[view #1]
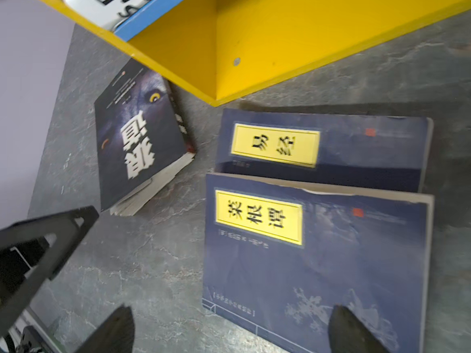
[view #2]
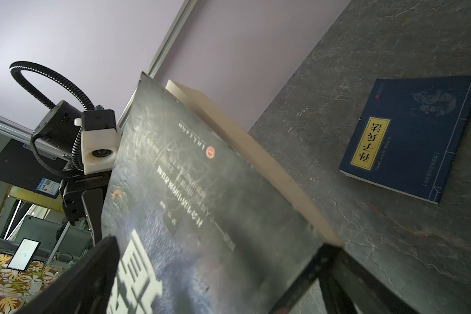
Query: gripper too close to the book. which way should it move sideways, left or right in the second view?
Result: left
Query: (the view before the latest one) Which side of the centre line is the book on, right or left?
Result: right
